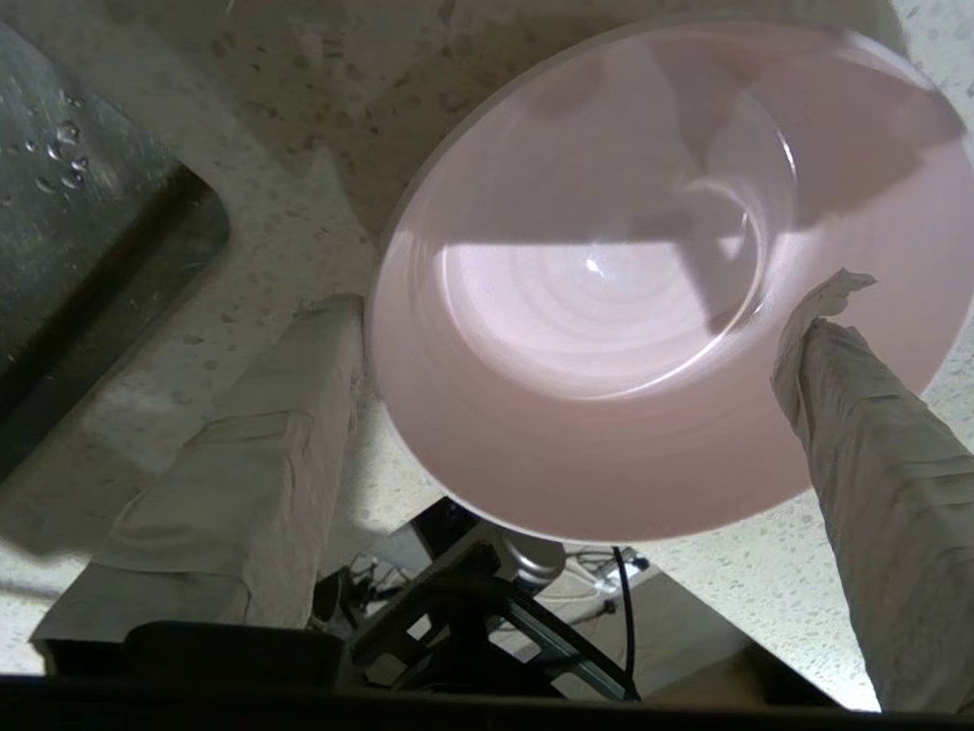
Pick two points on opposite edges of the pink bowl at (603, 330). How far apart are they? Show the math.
Actual span: about 11.7 cm
Edge pixels: (432, 477), (913, 68)
Span in the image = sqrt((913 - 432)^2 + (477 - 68)^2) = 631 px
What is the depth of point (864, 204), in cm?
14.2
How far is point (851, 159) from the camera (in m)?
0.138
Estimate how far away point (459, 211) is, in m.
0.152
